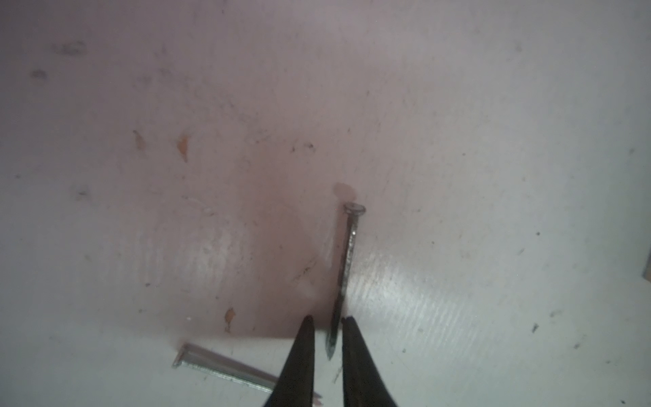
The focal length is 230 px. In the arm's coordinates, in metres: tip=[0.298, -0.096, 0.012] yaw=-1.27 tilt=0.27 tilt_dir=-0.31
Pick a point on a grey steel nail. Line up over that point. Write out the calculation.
Grey steel nail: at (353, 209)
Spot straight below the gripper: (326, 324)
Error right in the picture ≈ 0.011 m
Error up in the picture ≈ 0.048 m
Picture right, in the arm's axes = (cos(yaw), sin(yaw)) = (cos(-1.27), sin(-1.27)) = (0.296, -0.955)
Picture up, in the arm's axes = (-sin(yaw), cos(yaw)) = (0.955, 0.296)
Move = error right * picture right + error up * picture up = 0.011 * (0.296, -0.955) + 0.048 * (0.955, 0.296) = (0.049, 0.004) m
Target = tip + move = (0.298, -0.096) + (0.049, 0.004) = (0.347, -0.092) m
Length of the move = sqrt(0.049^2 + 0.004^2) = 0.049 m
Lined up to begin with (within 0.02 m)? 0.049 >= 0.02, so no
